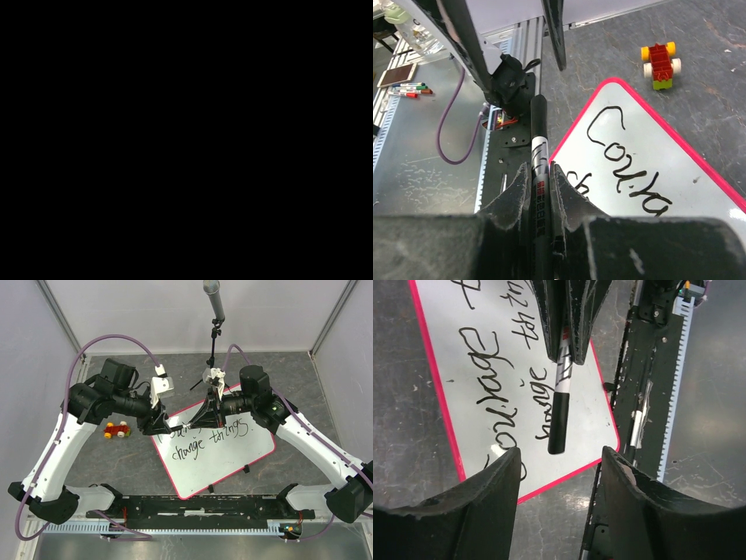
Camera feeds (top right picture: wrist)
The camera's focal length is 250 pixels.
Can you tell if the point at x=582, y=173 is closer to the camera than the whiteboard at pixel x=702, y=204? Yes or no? no
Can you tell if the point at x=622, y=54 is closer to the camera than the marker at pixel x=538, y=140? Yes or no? no
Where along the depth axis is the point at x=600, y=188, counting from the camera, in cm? roughly 29.3 cm
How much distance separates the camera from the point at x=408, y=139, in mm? roughly 656 mm
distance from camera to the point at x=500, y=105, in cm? roughly 50.2 cm
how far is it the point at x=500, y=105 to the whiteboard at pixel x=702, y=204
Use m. roughly 0.393 m
